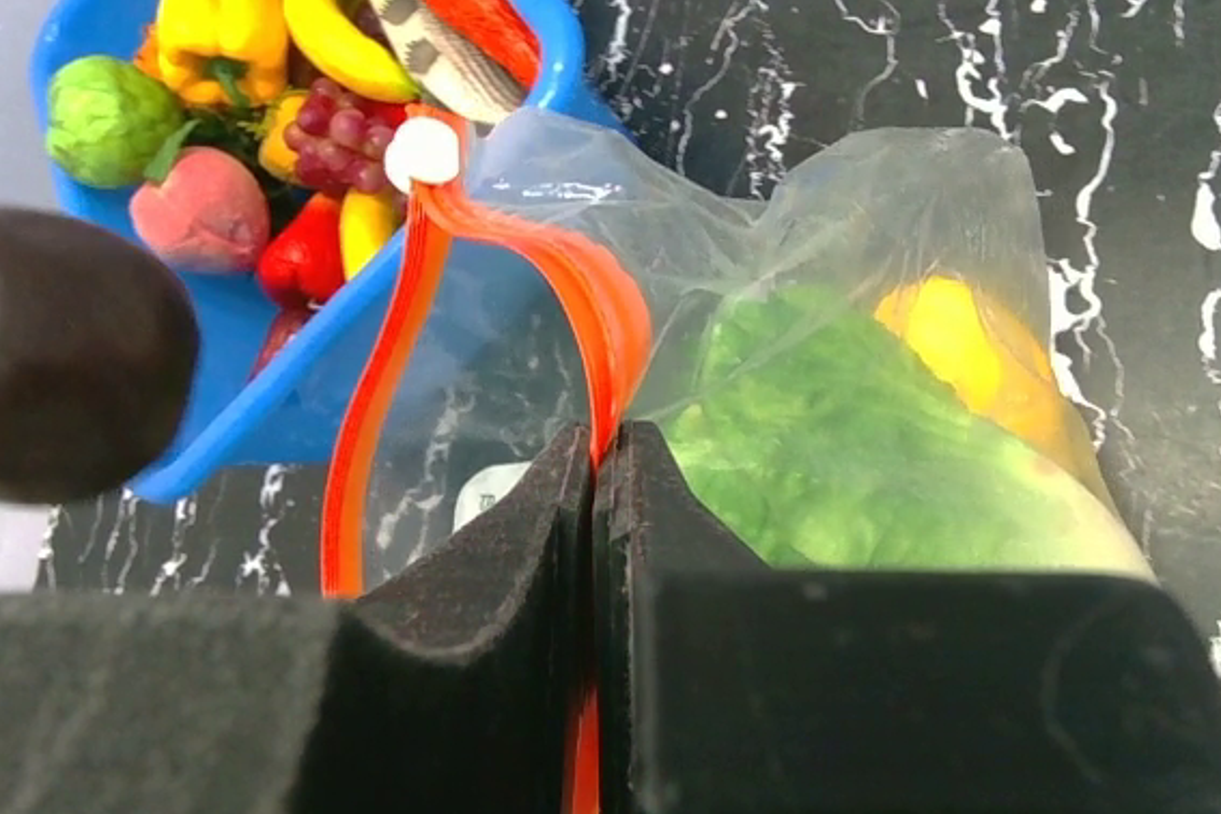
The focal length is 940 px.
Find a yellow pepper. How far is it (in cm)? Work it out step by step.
Position in the image: (222, 33)
Edges: (156, 26), (285, 26)
Size in the image = 285 - 156 = 129 px
True size ≈ 6.9 cm
Distance = focal length · true size / size in the image = 940 · 6.9 / 129 = 50.3 cm
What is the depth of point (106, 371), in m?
0.187
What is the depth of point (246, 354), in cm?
55.1
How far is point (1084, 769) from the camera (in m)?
0.030
